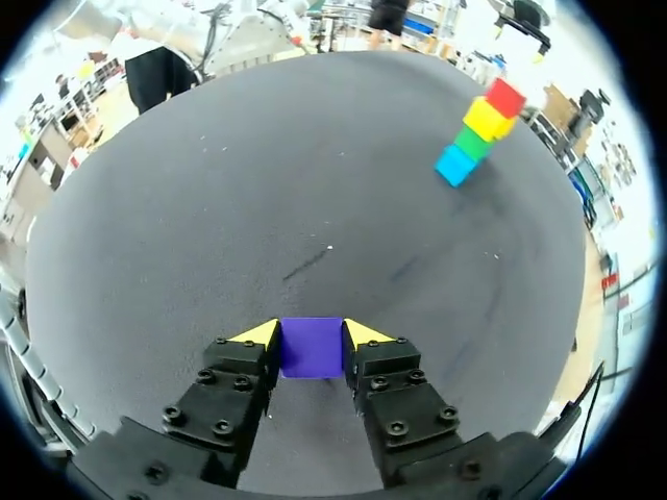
[request] how far is it the surface at 370,139 to the purple cube at 311,347
No need to be exact.
[reply] 194 mm
[request] how far is it the surface at 505,209 to the surface at 154,240
No need to be exact.
[reply] 346 mm
[request] how far is it the surface at 428,276 to the surface at 334,316
No need to be exact.
[reply] 74 mm
[request] how far is it the surface at 226,105 to the surface at 327,376
No need to be exact.
[reply] 297 mm
[request] Distance from camera to the surface at 226,105 minus distance to the surface at 327,376: what is it? No need to be exact.
[reply] 129 mm
[request] I'd like the distance from the camera to the purple cube at 311,347. No need to be exact.
[reply] 94 mm
[request] What distance is the surface at 505,209 from the camera at? No need to be exact.
[reply] 179 mm
